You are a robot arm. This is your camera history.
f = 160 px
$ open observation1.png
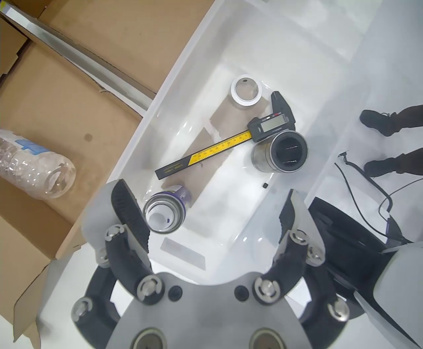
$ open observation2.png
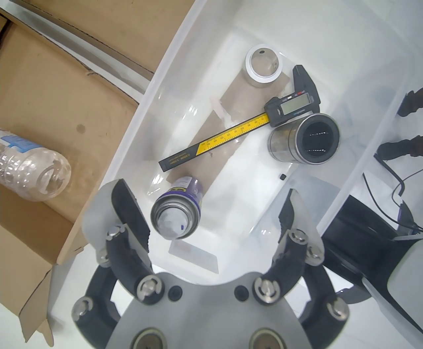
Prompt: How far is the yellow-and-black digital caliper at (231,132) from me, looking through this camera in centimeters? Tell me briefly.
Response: The depth is 21.6 cm.

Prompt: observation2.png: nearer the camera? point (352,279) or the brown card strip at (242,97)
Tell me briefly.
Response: The brown card strip at (242,97) is closest.

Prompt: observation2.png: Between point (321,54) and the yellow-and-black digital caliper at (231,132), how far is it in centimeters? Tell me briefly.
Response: approx 17.0 cm

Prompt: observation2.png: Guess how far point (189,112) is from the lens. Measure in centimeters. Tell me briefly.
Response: Maybe 21.7 cm.

